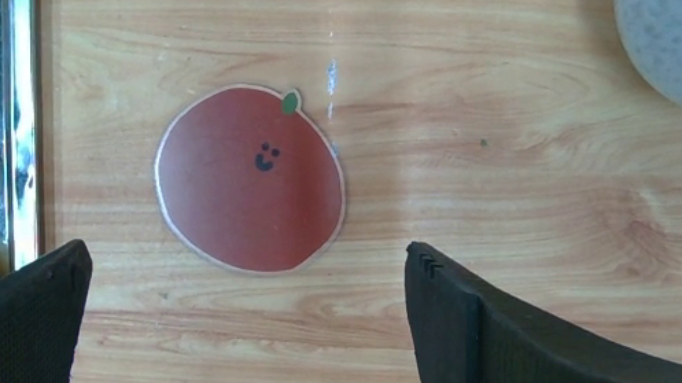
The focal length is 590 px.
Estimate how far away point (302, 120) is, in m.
0.263
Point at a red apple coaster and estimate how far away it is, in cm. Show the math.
Pixel: (250, 184)
Opposite edges: (196, 101), (299, 265)
Size in pixels = √((299 - 196)² + (265 - 101)²) = 194 px
True size ≈ 8.7 cm
Distance = focal length · true size / size in pixels = 590 · 8.7 / 194 = 26.5 cm
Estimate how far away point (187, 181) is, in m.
0.270
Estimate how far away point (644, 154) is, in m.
0.250
